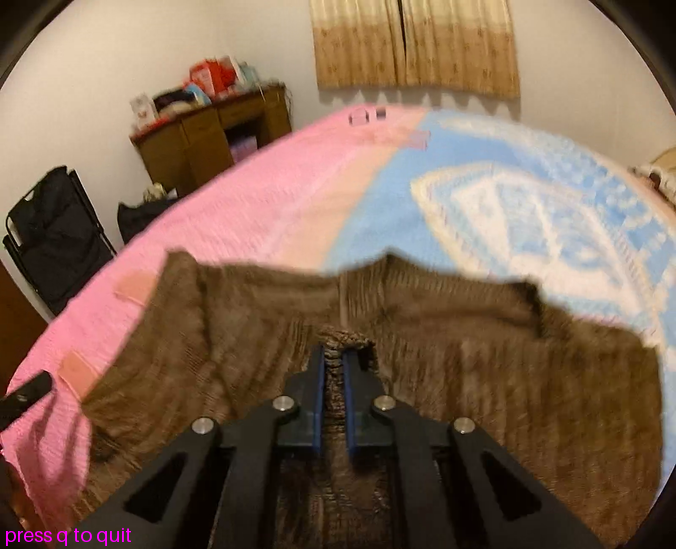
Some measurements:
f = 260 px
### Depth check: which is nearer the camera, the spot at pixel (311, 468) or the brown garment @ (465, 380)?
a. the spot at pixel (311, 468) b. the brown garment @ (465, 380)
a. the spot at pixel (311, 468)

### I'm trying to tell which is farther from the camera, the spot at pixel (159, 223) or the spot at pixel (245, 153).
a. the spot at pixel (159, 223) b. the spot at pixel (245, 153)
b. the spot at pixel (245, 153)

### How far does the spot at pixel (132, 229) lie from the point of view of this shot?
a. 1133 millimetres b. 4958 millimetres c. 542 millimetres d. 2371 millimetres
a. 1133 millimetres

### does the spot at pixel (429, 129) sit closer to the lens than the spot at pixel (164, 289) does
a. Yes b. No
b. No

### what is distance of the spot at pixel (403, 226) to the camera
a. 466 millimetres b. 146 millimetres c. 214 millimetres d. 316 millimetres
c. 214 millimetres

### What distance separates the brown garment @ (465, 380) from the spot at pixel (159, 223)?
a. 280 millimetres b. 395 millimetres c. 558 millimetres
b. 395 millimetres

